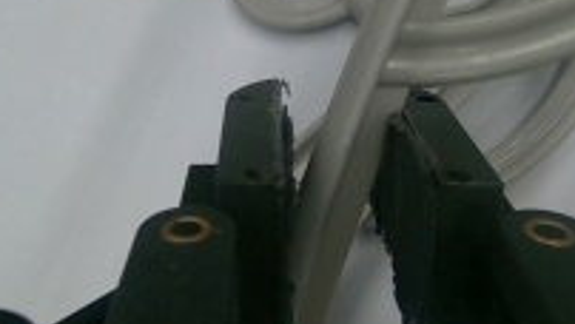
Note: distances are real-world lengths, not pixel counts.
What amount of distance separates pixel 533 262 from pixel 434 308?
0.054 ft

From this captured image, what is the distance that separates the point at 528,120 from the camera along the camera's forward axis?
16.7cm

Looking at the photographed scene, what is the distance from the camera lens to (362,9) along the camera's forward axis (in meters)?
0.190

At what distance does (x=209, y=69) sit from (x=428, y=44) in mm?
135

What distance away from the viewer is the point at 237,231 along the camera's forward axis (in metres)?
0.080

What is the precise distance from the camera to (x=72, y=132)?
234 mm

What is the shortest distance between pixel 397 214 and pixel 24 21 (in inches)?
9.06

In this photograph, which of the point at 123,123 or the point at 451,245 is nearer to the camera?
the point at 451,245

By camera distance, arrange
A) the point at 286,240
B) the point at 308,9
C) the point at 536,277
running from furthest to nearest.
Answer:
the point at 308,9 → the point at 286,240 → the point at 536,277

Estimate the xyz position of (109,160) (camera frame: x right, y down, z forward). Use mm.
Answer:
(-64, -1, 222)

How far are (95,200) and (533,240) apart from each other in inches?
6.86

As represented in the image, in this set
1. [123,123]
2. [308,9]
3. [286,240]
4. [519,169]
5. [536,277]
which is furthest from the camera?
[123,123]

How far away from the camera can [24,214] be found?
0.750 ft

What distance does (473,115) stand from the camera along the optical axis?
17.7 cm

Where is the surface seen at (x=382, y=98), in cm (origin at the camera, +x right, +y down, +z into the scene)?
(1.5, -1.0, 9.7)

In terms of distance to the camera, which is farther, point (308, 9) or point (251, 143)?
point (308, 9)

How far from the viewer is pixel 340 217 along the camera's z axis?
0.097 m

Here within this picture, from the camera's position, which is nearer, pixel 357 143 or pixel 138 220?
pixel 357 143

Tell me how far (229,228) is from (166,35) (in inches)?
6.78

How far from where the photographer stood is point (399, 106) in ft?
0.323

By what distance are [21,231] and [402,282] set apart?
0.178 meters

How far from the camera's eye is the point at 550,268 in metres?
0.067

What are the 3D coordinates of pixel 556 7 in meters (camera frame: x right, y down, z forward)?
(0.038, -0.022, 0.086)
